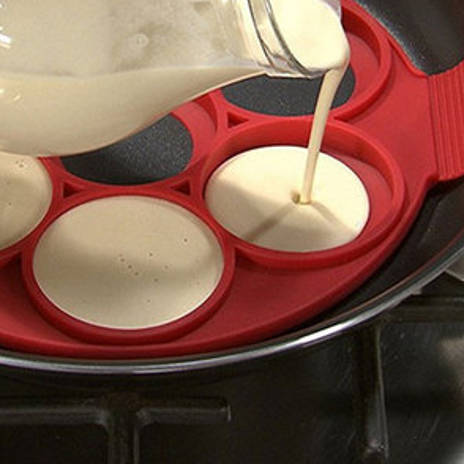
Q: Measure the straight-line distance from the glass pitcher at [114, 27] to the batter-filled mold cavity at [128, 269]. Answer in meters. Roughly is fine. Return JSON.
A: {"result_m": 0.12}
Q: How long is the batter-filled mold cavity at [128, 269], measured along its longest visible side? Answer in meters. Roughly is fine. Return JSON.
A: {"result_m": 0.08}
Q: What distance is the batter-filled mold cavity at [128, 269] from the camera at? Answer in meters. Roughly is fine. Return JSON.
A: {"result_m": 0.75}
